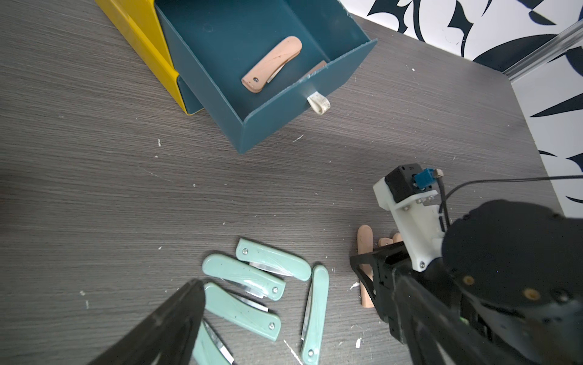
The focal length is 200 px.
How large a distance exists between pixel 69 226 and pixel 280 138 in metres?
0.25

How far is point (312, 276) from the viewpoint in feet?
0.85

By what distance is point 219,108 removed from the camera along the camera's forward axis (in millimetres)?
172

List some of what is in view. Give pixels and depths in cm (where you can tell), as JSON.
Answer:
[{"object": "mint knives", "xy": [243, 275], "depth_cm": 23.3}, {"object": "open teal drawer", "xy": [283, 109]}]

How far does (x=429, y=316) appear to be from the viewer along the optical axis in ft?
0.24

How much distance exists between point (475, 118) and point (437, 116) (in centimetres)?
13.6

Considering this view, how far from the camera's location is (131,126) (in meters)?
0.25

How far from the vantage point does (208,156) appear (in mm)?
272

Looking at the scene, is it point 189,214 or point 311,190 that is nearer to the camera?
point 189,214

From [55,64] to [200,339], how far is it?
0.35m

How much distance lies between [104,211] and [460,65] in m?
0.83

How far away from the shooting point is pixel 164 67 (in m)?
0.22

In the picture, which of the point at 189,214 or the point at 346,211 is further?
the point at 346,211

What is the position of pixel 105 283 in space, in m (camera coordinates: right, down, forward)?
(-0.189, 0.099, 0.201)

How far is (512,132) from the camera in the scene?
54.5 cm

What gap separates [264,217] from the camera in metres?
0.27

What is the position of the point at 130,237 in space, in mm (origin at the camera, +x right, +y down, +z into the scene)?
(-178, 62, 219)

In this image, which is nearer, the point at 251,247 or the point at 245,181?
the point at 251,247
